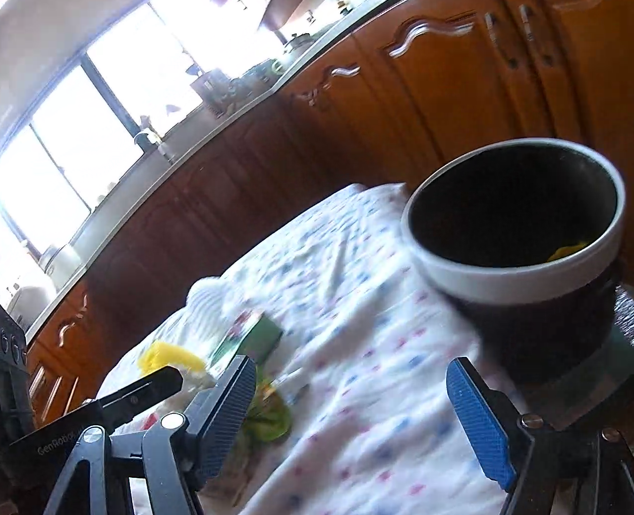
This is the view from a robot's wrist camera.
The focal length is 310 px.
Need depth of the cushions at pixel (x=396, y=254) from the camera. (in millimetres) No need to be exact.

Not in view.

Find the bin and give the pixel.

(x=516, y=280)

